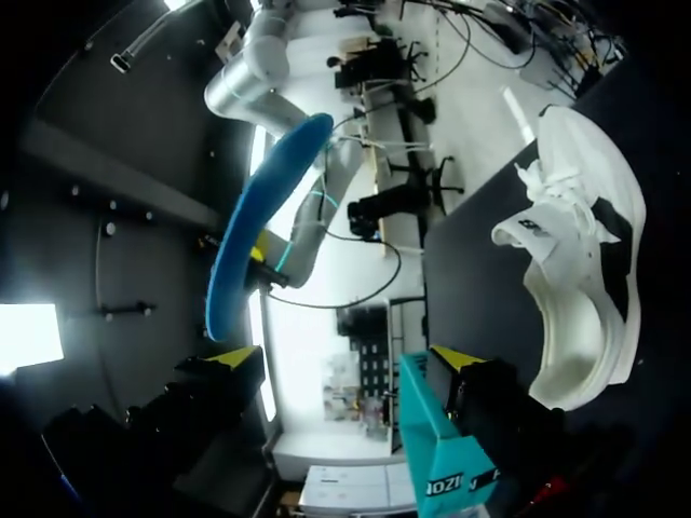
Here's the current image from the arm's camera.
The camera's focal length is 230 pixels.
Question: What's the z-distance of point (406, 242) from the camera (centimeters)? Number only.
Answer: 319.6

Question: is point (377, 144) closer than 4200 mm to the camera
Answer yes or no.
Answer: yes

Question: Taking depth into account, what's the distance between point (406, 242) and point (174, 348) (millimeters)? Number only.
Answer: 3477

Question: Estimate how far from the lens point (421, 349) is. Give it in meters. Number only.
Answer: 3.073

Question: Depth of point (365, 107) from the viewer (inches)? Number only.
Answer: 117.3

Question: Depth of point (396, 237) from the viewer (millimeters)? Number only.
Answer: 3211

